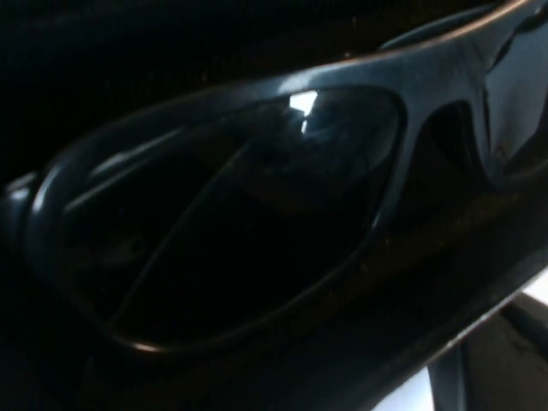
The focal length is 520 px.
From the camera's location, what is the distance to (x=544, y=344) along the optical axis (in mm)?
85

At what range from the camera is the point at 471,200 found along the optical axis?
140 millimetres

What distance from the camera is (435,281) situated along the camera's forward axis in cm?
12.5

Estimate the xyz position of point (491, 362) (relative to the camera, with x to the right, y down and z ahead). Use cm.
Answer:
(3.4, 2.2, 8.0)

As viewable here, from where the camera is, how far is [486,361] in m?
0.080

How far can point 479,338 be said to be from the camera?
87mm

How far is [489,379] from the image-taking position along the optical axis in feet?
0.247

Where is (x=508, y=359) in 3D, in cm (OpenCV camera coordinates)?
(3.7, 2.2, 8.1)

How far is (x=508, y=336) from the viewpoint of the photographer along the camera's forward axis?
0.088 meters

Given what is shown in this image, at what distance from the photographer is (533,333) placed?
0.291 ft

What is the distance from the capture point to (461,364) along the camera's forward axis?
81 mm

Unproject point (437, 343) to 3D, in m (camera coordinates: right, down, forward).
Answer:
(0.037, 0.028, 0.114)
